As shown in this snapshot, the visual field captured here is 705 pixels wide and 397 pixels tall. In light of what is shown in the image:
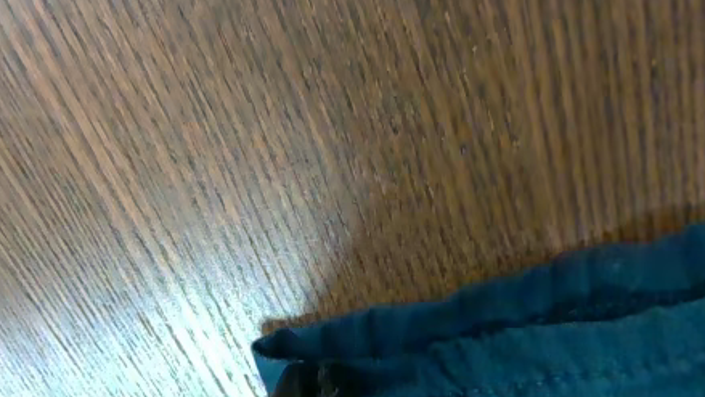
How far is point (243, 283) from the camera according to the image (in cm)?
9.2

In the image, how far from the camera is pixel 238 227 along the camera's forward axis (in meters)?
0.088

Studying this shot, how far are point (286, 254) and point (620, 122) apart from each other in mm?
55

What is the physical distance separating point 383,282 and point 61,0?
67 millimetres

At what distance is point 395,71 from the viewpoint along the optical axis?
7.5 cm

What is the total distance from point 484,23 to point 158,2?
46mm

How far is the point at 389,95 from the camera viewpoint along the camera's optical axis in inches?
3.01

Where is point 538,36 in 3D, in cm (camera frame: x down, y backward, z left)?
(-2.2, -7.2, -2.5)

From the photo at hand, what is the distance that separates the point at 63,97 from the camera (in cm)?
8.1

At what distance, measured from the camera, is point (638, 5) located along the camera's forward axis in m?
0.069

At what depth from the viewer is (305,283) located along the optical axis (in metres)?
0.091

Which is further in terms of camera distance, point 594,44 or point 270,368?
point 270,368

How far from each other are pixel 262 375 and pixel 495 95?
65 millimetres

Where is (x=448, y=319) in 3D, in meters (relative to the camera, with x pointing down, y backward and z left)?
(0.020, -0.089, -0.016)

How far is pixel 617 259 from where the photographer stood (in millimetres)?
82

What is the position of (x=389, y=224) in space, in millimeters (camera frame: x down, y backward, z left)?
(4, -85, -6)

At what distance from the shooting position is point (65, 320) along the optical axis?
10.0 centimetres

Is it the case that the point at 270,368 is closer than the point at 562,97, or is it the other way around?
the point at 562,97

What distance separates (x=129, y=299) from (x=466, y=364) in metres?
0.063

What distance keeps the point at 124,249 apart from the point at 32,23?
1.57 inches
